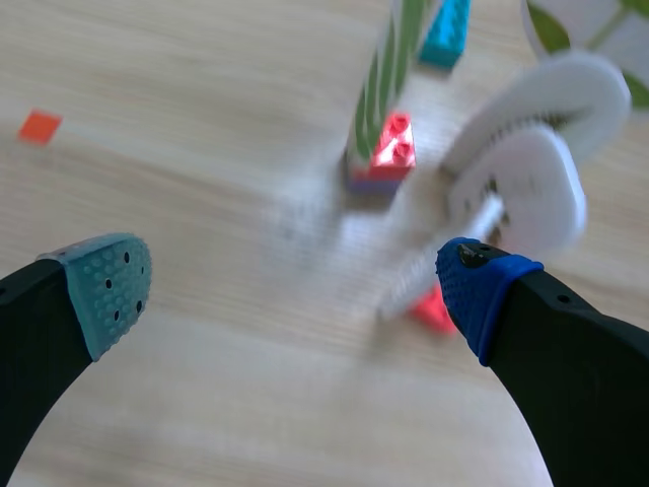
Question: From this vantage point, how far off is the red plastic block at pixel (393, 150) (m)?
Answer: 0.224 meters

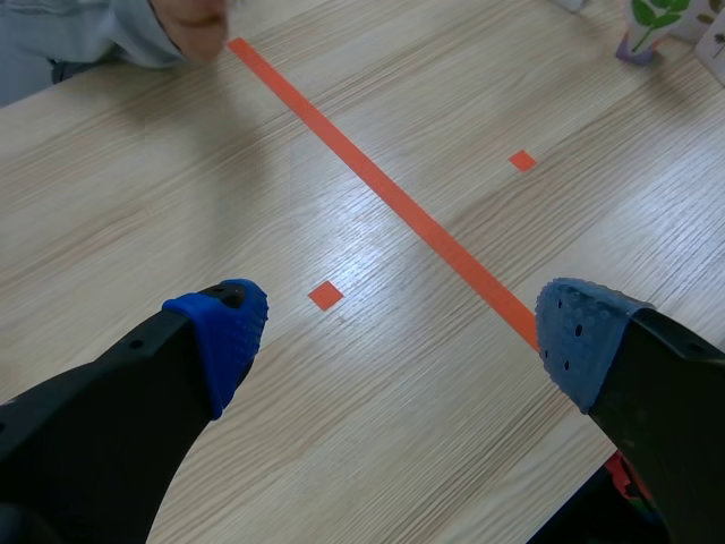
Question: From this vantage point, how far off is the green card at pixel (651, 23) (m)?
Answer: 0.423 meters

